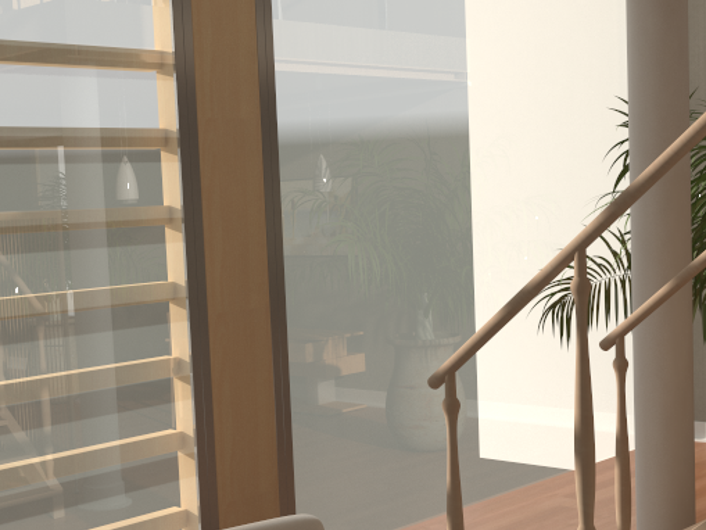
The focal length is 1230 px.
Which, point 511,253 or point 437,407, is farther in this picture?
point 511,253

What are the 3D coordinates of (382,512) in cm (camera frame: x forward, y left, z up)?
(588, -14, -119)

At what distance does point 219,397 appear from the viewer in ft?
16.6

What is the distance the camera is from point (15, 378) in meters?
4.33

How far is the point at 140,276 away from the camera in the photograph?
4.76 m

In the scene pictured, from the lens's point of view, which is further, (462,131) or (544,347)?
(544,347)

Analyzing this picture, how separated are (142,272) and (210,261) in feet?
1.17

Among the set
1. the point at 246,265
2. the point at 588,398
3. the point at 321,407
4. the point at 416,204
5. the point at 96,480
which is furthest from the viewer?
the point at 416,204

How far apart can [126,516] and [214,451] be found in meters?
0.50

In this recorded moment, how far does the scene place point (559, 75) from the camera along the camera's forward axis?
23.0ft

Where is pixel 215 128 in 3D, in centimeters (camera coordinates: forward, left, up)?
(506, 57, 56)

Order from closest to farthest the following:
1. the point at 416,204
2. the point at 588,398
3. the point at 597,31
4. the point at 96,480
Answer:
the point at 588,398
the point at 96,480
the point at 416,204
the point at 597,31

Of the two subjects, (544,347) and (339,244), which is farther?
(544,347)

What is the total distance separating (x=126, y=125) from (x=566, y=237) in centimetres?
318

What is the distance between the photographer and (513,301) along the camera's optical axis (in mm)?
3275

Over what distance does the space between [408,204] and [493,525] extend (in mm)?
1612

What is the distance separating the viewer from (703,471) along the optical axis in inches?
276

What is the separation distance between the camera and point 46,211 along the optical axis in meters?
4.44

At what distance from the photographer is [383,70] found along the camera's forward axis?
19.3 ft

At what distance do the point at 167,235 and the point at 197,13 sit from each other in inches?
35.8

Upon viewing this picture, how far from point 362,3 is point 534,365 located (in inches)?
89.8

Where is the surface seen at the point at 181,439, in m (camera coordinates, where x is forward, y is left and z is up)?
(4.92, 0.70, -0.70)

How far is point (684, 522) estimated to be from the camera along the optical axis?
4.35 metres
